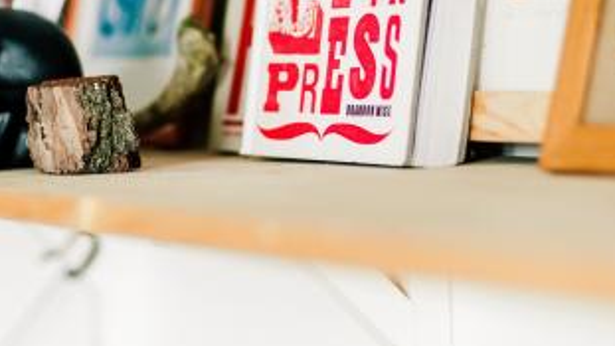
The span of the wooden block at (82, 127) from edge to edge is 6.3 cm.
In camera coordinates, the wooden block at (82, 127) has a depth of 108.8 cm.
